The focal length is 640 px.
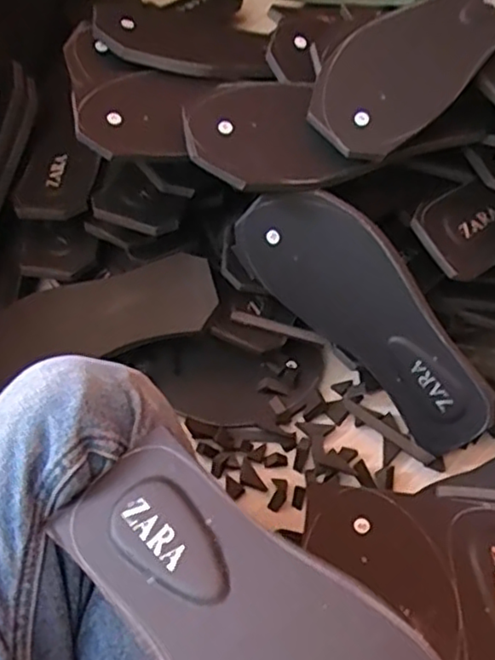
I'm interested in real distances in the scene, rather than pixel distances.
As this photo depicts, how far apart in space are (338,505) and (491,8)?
41.4 centimetres

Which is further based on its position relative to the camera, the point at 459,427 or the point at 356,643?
the point at 459,427

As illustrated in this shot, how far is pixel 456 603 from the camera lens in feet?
1.316

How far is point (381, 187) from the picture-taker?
55.8 centimetres

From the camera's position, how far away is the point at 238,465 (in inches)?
21.84

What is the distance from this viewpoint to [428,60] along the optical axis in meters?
0.514

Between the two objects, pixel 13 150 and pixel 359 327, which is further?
pixel 13 150

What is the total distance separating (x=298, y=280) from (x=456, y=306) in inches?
5.80

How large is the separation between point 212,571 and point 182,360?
0.307 metres

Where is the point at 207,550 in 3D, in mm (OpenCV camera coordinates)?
(-19, 102, 298)

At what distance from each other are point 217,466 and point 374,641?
1.009 ft

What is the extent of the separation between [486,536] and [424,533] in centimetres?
4.2

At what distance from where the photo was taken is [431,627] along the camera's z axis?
0.390 metres

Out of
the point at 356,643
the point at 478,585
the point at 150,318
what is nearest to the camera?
the point at 356,643

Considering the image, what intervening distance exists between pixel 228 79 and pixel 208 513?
0.369m

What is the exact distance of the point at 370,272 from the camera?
0.510 meters

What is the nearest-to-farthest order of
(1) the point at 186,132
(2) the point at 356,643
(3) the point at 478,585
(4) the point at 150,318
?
1. (2) the point at 356,643
2. (3) the point at 478,585
3. (1) the point at 186,132
4. (4) the point at 150,318

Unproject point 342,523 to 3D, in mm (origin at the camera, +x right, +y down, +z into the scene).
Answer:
(65, 133, 439)

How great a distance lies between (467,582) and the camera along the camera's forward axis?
0.410 meters

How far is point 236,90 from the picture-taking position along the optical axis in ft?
1.720

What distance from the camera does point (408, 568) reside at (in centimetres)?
41.7

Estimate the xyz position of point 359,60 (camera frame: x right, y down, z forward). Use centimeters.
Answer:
(9.0, -21.5, 51.5)

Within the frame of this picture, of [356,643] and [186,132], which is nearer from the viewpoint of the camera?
[356,643]
